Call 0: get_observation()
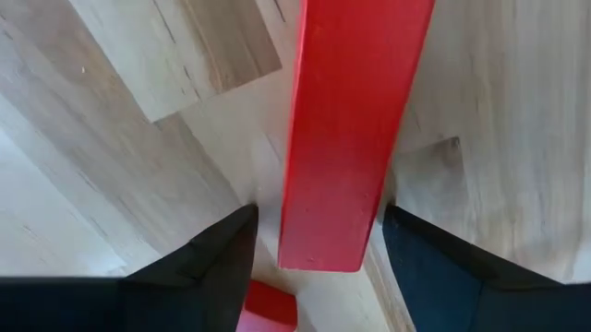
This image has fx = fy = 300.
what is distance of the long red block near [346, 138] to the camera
Close to 7.5 cm.
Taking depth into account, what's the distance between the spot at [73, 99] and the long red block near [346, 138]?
My estimate is 7.7 cm.
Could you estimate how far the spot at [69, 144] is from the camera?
The spot at [69, 144] sits about 9.0 cm away.
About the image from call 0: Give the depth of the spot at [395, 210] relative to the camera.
Approximately 10.0 cm.
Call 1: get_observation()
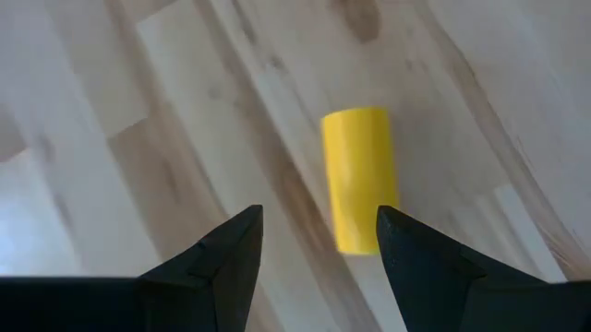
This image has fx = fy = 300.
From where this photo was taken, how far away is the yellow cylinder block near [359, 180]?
12.2 cm or so.
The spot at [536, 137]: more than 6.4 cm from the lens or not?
yes
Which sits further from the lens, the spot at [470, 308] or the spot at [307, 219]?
The spot at [307, 219], I'd say.
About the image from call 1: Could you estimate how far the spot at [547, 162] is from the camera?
14.0 cm from the camera.
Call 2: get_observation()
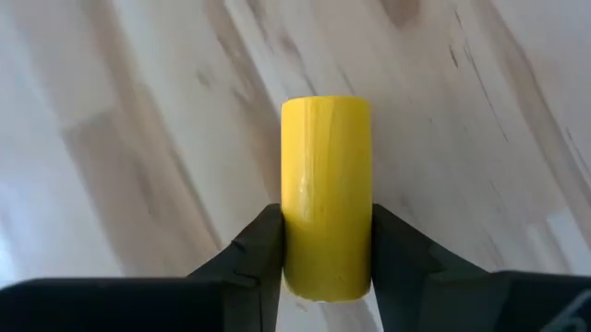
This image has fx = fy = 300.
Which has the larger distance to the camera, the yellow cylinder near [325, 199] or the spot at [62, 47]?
The spot at [62, 47] is farther.
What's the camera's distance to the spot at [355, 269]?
Looks like 8.7 cm.
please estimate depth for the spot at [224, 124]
Around 12.3 cm.
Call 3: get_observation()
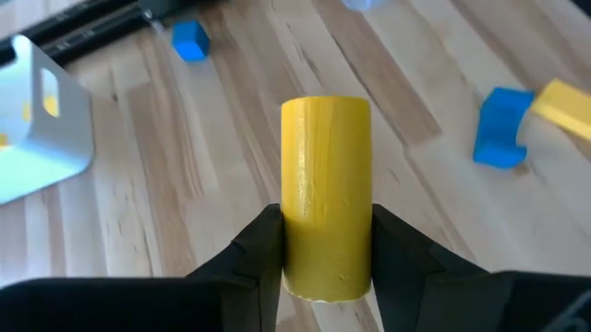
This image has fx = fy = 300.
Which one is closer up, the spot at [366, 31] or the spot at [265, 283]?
The spot at [265, 283] is closer.
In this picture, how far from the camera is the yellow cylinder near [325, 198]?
Depth: 8.7 cm.
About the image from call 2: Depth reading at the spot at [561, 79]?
Approximately 11.6 cm.
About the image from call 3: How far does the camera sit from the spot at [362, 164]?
9.0 cm.
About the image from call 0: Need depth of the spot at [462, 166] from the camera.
Somewhere near 9.5 cm.
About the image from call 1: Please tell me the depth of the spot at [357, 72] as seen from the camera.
Depth: 15.1 cm.
